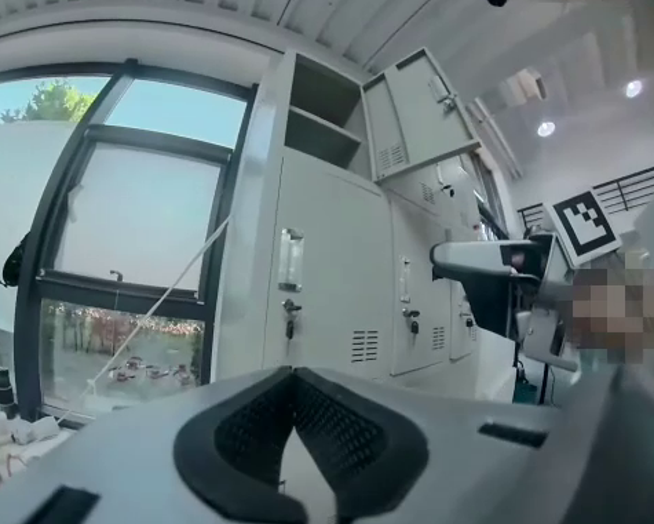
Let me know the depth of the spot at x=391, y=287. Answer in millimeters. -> 470 mm.
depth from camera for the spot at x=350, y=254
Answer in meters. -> 0.418 m.
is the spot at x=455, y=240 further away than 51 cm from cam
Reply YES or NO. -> YES.
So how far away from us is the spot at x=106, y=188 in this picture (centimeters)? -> 66.2 cm.
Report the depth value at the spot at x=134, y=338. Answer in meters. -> 0.654 m.
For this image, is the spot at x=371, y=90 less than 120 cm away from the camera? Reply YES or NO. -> YES.
